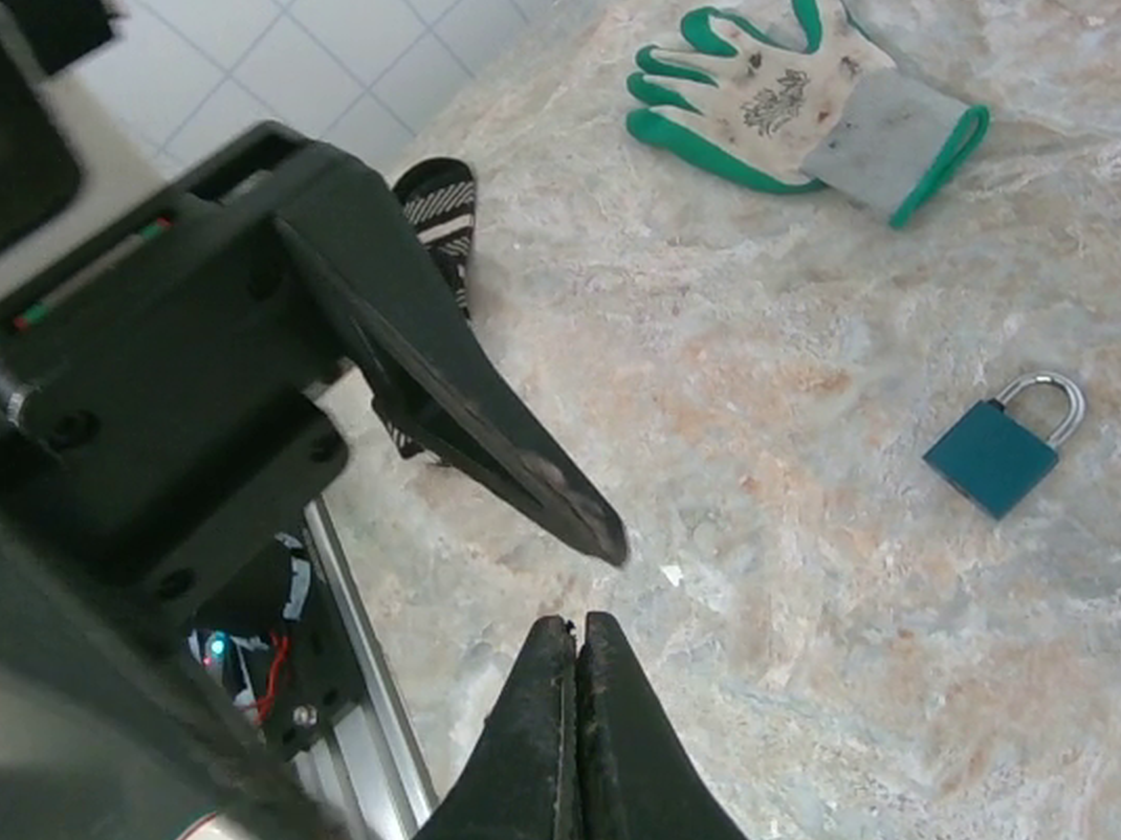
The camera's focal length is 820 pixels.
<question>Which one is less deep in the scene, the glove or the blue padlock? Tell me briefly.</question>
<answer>the blue padlock</answer>
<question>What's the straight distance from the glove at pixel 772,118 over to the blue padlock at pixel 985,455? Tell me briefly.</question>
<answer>It's about 0.222 meters.</answer>
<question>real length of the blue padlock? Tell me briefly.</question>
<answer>I'd guess 0.064 meters.</answer>
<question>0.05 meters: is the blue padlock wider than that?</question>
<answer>no</answer>
